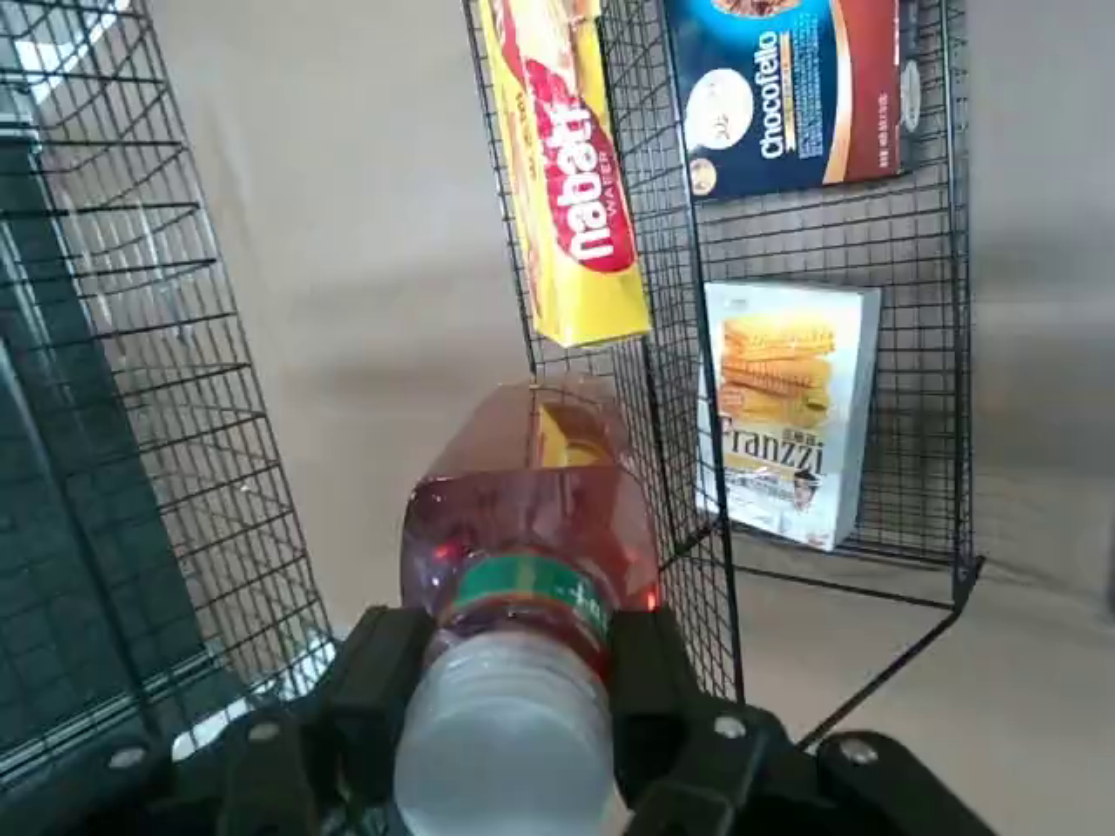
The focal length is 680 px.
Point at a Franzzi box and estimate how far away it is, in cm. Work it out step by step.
Location: (791, 343)
Edge pixels: (776, 534), (794, 285)
Size in pixels = sqrt((794 - 776)**2 + (534 - 285)**2) = 250 px
True size ~ 15.8 cm
Depth = focal length * true size / size in pixels = 680 * 15.8 / 250 = 43.0 cm
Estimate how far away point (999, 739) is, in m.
0.434
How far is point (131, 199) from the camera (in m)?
1.098
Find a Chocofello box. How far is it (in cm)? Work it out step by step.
Location: (798, 87)
Edge pixels: (681, 100), (919, 89)
Size in pixels = sqrt((919 - 681)**2 + (100 - 89)**2) = 238 px
True size ~ 12.0 cm
Depth = focal length * true size / size in pixels = 680 * 12.0 / 238 = 34.3 cm
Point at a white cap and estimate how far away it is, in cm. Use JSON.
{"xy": [506, 748], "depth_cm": 10.5}
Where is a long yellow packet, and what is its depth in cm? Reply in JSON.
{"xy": [575, 230], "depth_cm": 25.9}
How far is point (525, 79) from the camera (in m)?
0.254
